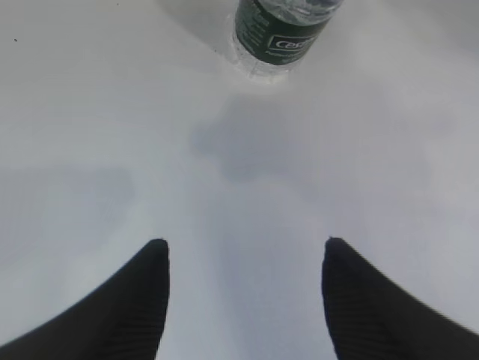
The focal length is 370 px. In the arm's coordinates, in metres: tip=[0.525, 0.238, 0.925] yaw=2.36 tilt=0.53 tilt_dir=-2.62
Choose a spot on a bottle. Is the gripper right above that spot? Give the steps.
Bottle: pixel (275, 31)
Going straight down, the gripper lands at: (214, 243)
Offset right in the picture ~ 0.024 m
Offset up in the picture ~ 0.113 m
Picture right, in the arm's axes = (cos(yaw), sin(yaw)) = (cos(2.36), sin(2.36)) = (-0.710, 0.704)
Picture up, in the arm's axes = (-sin(yaw), cos(yaw)) = (-0.704, -0.710)
Move = offset right * picture right + offset up * picture up = 0.024 * (-0.710, 0.704) + 0.113 * (-0.704, -0.710) = (-0.097, -0.063) m
New position = tip + move = (0.525, 0.238) + (-0.097, -0.063) = (0.428, 0.175) m
Distance to move = sqrt((-0.097)**2 + (-0.063)**2) = 0.116 m
Lined up (within 0.02 m)? 0.116 >= 0.02, so no
